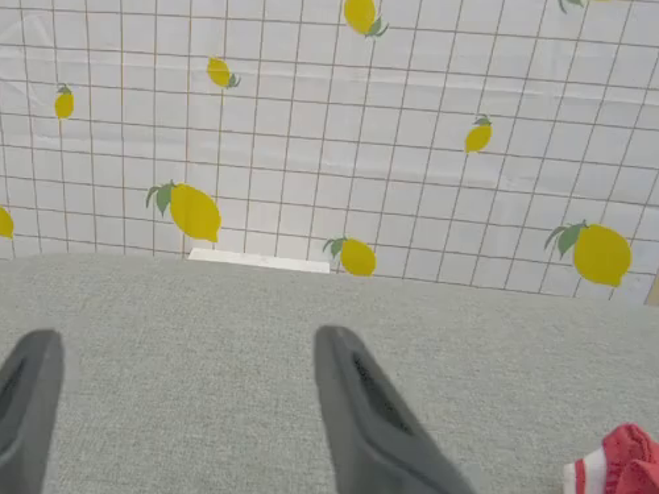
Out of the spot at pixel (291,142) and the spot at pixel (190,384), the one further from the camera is the spot at pixel (291,142).
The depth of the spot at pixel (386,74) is 34 inches.
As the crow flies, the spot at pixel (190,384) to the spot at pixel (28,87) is 27 inches.
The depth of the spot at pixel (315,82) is 34 inches.
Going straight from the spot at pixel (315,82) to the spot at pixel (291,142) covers 3 inches.
